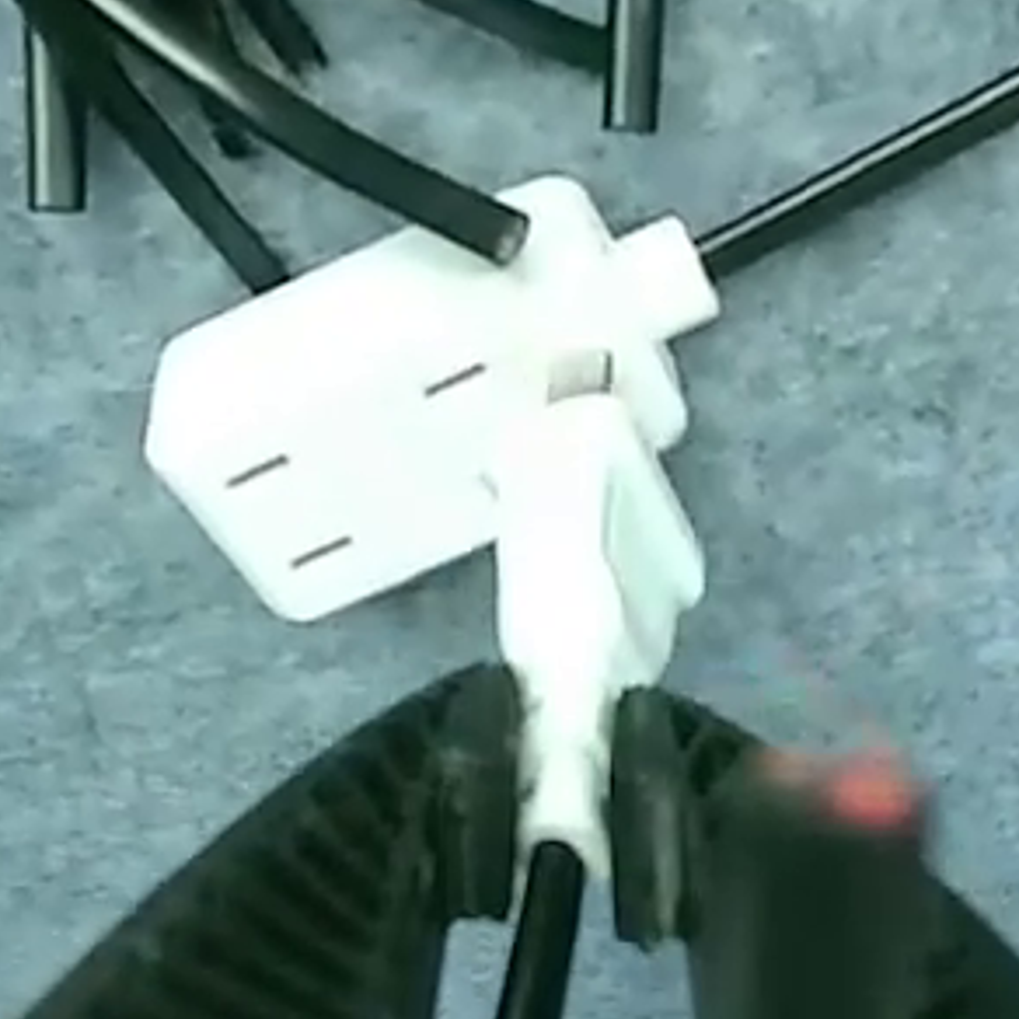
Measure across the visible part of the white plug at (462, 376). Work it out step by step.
True span ≈ 5.6 cm
Endpoints: (191, 508), (700, 262)
Span in pixels = √((700 − 191)² + (508 − 262)²) = 565 px
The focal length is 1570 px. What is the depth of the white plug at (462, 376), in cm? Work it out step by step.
Depth = focal length × true span / span in pixels = 1570 × 5.6 / 565 = 15.6 cm
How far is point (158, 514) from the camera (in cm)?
17.9
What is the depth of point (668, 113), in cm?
16.0
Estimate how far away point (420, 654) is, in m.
0.19
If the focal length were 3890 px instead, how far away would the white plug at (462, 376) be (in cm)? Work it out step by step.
Depth = focal length × true span / span in pixels = 3890 × 5.6 / 565 = 38.6 cm
